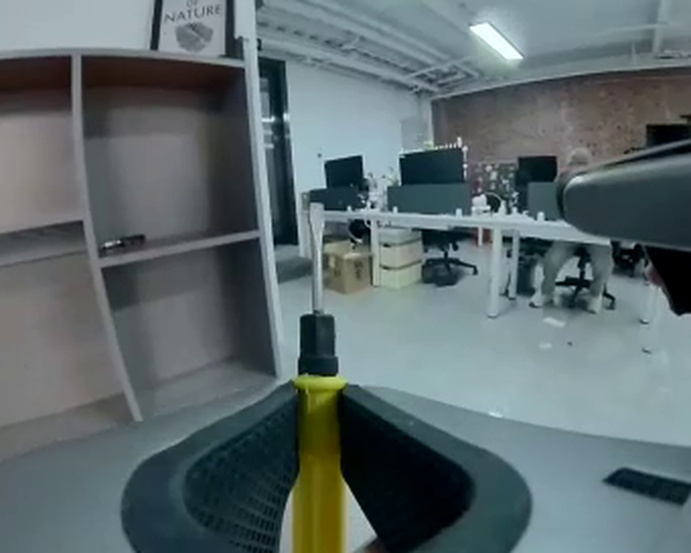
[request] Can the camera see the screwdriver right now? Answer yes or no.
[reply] yes
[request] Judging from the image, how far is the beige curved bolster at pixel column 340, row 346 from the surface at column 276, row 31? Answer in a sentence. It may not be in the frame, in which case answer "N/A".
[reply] N/A
